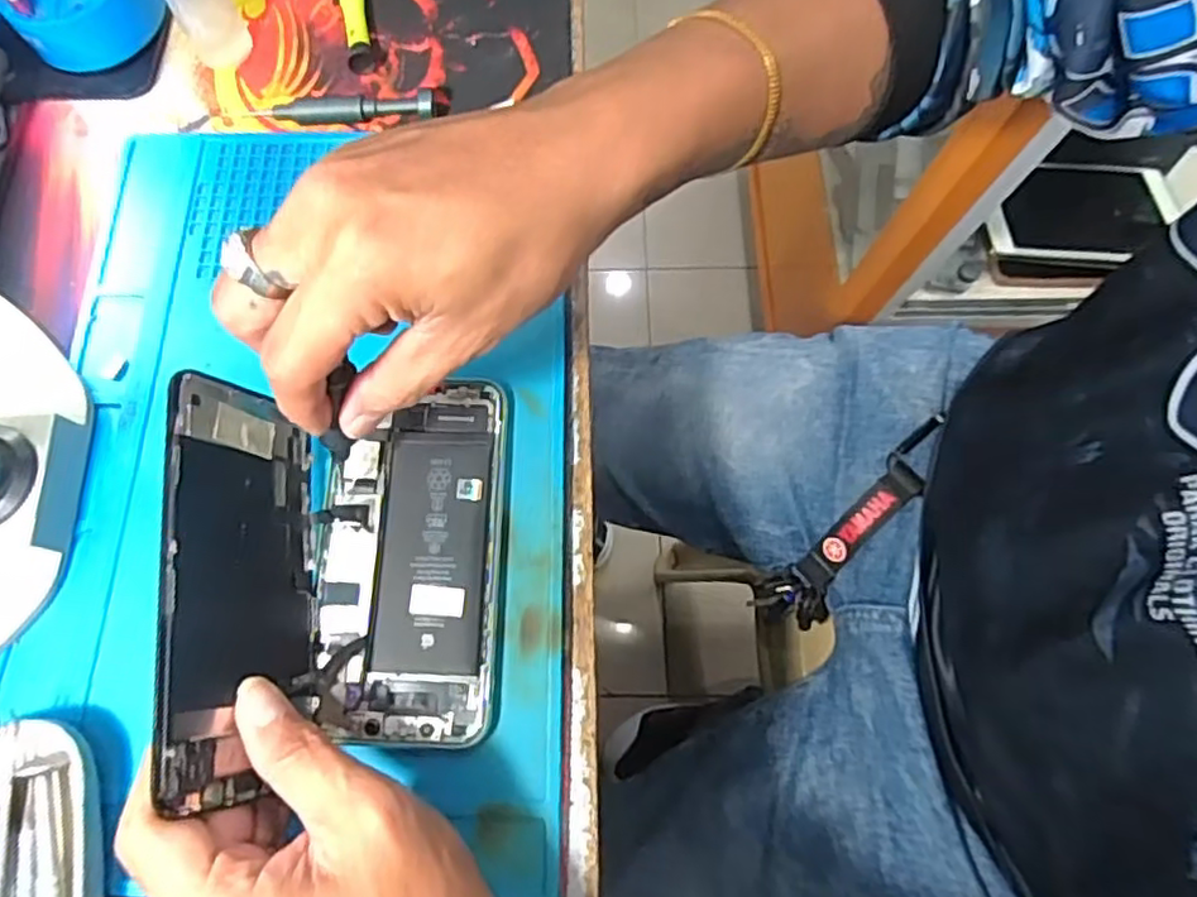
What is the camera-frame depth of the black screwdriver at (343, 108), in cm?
40.0
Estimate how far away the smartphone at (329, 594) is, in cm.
29.0
